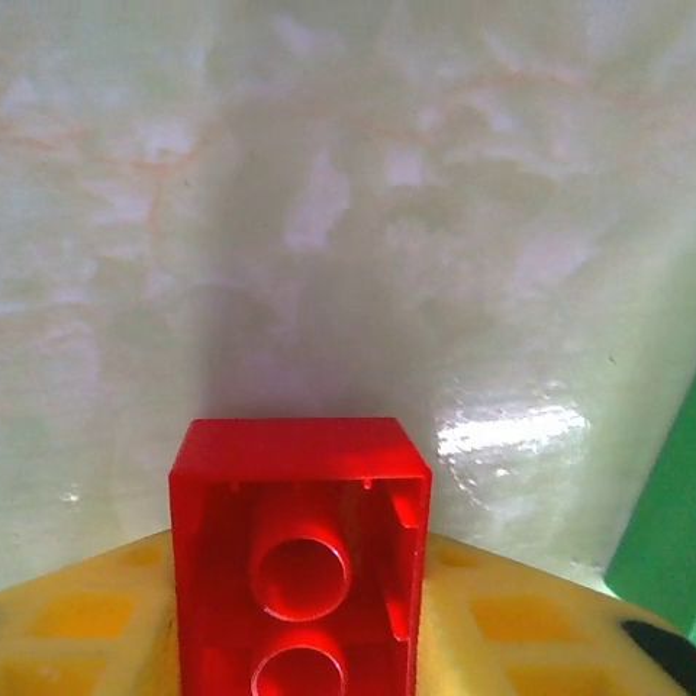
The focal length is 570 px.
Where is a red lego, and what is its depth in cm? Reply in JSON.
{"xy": [299, 515], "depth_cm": 7.3}
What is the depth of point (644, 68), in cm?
8.6
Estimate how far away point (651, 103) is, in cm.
8.7
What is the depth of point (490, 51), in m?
0.083
